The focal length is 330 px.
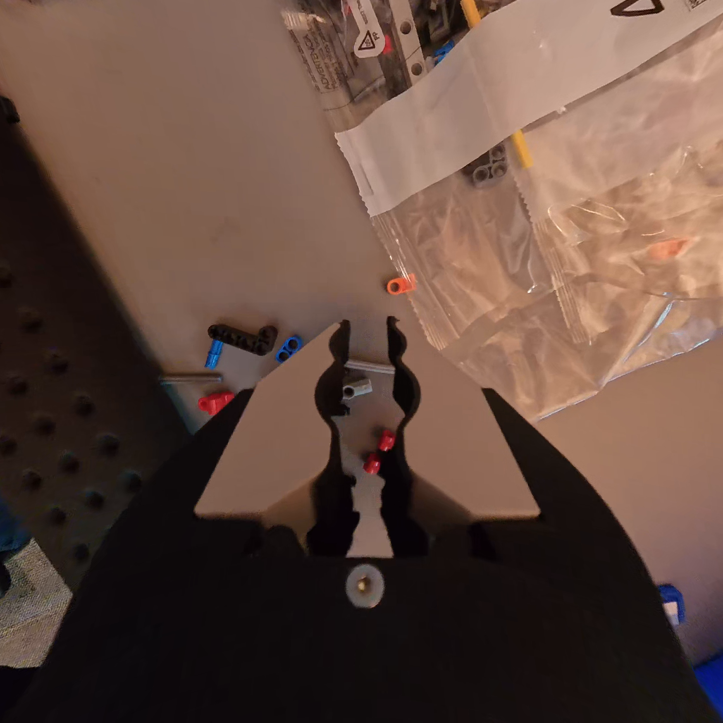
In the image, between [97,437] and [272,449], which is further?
[97,437]

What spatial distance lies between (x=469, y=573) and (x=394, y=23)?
0.657 ft

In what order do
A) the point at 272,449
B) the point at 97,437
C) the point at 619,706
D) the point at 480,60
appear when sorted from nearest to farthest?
1. the point at 619,706
2. the point at 272,449
3. the point at 480,60
4. the point at 97,437

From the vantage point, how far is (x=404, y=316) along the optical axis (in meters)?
0.172

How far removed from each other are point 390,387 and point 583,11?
0.559 ft

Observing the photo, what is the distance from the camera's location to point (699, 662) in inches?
7.99

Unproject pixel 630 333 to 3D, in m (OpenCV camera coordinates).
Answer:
(0.118, -0.012, 0.143)

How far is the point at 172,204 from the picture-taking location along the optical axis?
0.540ft

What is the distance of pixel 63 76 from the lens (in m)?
0.155

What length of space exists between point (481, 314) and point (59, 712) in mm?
174

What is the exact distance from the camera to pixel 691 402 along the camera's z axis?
176 mm

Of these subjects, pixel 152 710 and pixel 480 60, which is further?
pixel 480 60

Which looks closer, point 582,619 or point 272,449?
point 582,619

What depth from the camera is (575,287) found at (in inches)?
6.04

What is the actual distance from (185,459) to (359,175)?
14.5 centimetres

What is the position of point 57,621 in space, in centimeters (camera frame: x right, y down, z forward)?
(-94.9, 81.1, 107.9)

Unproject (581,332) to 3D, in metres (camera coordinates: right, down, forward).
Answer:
(0.103, -0.014, 0.154)

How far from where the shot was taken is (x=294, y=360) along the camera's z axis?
10.6 cm

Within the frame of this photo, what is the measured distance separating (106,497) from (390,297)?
0.171 m

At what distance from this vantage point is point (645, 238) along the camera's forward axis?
154 mm

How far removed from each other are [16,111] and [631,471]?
14.19 inches

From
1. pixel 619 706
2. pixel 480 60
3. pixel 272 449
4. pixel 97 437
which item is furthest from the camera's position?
pixel 97 437

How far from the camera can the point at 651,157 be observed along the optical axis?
0.145 meters
